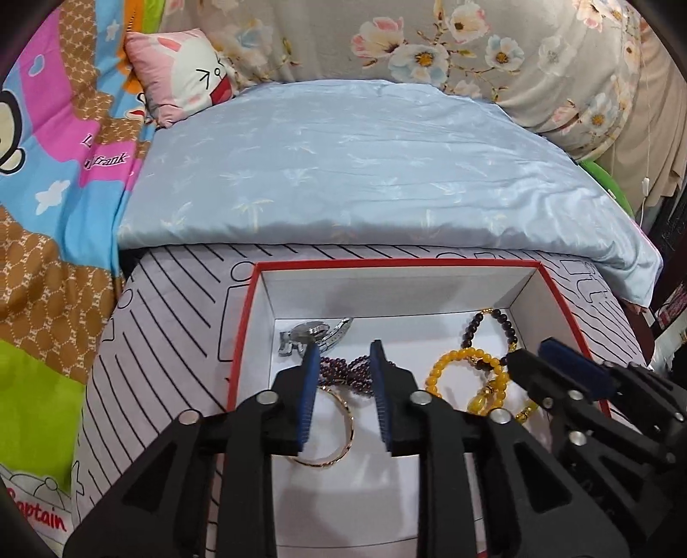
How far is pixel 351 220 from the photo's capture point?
0.813ft

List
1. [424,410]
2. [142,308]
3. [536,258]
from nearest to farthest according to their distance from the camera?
[424,410]
[142,308]
[536,258]

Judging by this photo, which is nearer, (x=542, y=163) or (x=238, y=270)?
(x=238, y=270)

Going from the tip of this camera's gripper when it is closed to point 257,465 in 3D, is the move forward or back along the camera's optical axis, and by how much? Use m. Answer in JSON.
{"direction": "back", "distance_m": 0.080}

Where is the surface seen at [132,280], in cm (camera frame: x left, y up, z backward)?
(23.7, -0.2, -22.7)

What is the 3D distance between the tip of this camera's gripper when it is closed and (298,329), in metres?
0.066

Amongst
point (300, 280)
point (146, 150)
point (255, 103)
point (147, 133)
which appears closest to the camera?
point (300, 280)

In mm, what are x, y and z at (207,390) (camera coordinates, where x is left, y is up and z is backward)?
(101, -83, -164)

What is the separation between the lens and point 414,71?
71.8 cm

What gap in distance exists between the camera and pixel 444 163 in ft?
1.168

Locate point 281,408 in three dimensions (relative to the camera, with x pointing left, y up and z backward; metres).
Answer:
(0.020, -0.042, -0.076)

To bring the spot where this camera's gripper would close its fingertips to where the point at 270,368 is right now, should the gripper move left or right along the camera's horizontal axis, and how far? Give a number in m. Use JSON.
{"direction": "left", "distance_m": 0.054}

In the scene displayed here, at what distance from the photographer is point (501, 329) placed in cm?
20.9

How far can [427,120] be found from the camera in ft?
1.792

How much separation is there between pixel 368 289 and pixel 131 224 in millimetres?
281

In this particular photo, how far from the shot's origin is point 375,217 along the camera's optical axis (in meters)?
0.250

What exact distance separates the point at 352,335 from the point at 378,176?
0.204 m

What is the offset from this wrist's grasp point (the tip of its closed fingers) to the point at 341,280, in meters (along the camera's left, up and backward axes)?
(0.001, 0.034, -0.051)

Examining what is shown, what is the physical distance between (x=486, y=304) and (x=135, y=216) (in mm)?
399

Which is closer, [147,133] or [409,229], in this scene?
[409,229]

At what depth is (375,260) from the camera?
0.173m

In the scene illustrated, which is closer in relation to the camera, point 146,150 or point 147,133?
point 146,150

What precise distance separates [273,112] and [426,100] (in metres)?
0.505

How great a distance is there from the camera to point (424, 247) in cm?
27.3

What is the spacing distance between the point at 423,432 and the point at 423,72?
42.00 inches

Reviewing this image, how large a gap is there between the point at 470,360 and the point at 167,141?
641mm

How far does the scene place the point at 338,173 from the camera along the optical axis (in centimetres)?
30.6
